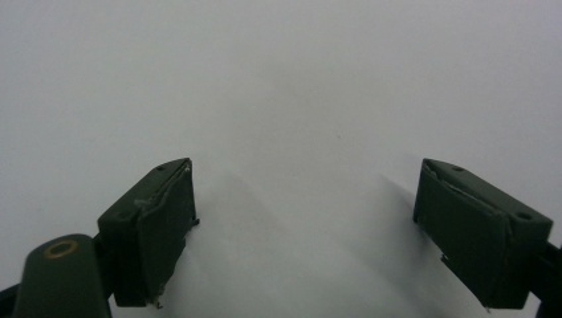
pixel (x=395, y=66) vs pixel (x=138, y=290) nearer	pixel (x=138, y=290)
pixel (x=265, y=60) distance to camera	0.15 m
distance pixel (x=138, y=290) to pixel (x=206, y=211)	0.05 m
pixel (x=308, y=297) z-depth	0.10 m
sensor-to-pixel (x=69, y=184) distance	0.11 m
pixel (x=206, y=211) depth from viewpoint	0.11 m
